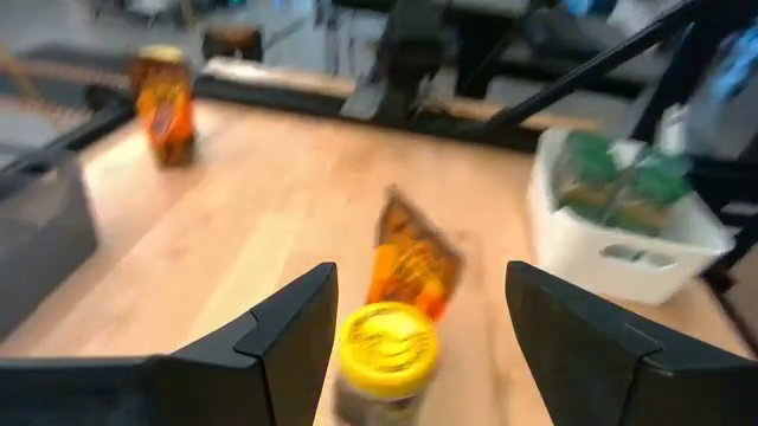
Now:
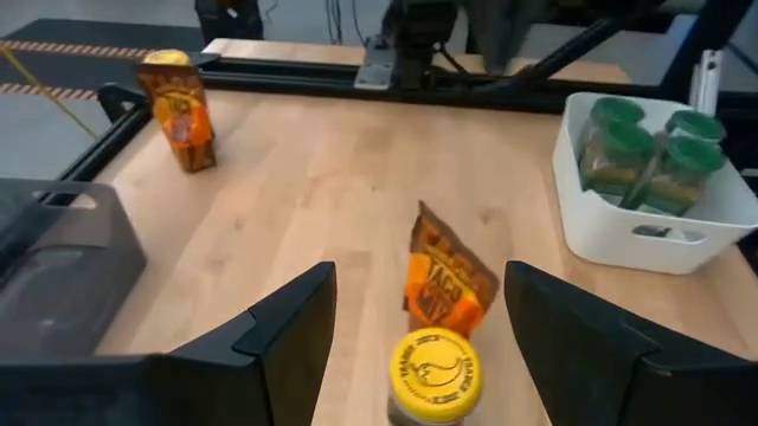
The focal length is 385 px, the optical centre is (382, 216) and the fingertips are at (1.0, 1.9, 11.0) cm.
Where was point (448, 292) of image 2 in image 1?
[410, 286]
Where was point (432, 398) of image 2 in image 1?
[381, 367]
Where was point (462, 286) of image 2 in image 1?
[427, 273]
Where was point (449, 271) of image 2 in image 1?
[415, 258]
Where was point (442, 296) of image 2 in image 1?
[404, 291]
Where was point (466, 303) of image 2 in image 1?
[430, 293]
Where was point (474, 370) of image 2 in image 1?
[429, 344]
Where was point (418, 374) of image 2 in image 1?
[367, 344]
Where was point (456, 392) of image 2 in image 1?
[407, 363]
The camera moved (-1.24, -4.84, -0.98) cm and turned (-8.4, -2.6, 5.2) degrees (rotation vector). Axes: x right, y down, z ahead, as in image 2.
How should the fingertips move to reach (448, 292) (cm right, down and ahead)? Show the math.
In image 1: (410, 286)
Lens distortion: small
Corrected for the turn = (410, 286) rotated by (8.4, 2.6, -5.2) degrees = (431, 225)
Parallax in y = 225 − 292 = -67 px
Pixels from centre = 225 − 216 = 9 px
Depth = (focal length × move down − pixels from centre × move ahead) / parallax = (385 × (-4.84) − 9 × (-0.98)) / (-67) = (-1863.4 − (-8.82)) / (-67) = -1854.58 / (-67) = 27.7 cm
Right of the camera = (x − centre x) × depth / focal length = (448 − 382) × 27.7 / 385 = 4.7 cm
Down from the camera = (y − centre y) × depth / focal length = (292 − 216) × 27.7 / 385 = 5.5 cm
Offset = (right, down, depth) − fingertips = (4.7, 5.5, 27.7) − (1.0, 1.9, 11.0) = (3.7, 3.6, 16.7) cm
Would closing now pinch that exact spot? no
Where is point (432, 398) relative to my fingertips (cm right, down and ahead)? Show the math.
In image 1: (381, 367)
Lens distortion: small
Corrected for the turn = (381, 367) rotated by (8.4, 2.6, -5.2) degrees = (409, 304)
Parallax in y = 304 − 398 = -94 px
Pixels from centre = 304 − 216 = 88 px
Depth = (focal length × move down − pixels from centre × move ahead) / parallax = (385 × (-4.84) − 88 × (-0.98)) / (-94) = (-1863.4 − (-86.24)) / (-94) = -1777.16 / (-94) = 18.9 cm
Right of the camera = (x − centre x) × depth / focal length = (432 − 382) × 18.9 / 385 = 2.5 cm
Down from the camera = (y − centre y) × depth / focal length = (398 − 216) × 18.9 / 385 = 8.9 cm
Offset = (right, down, depth) − fingertips = (2.5, 8.9, 18.9) − (1.0, 1.9, 11.0) = (1.5, 7.0, 7.9) cm
Would closing now pinch that exact spot? no
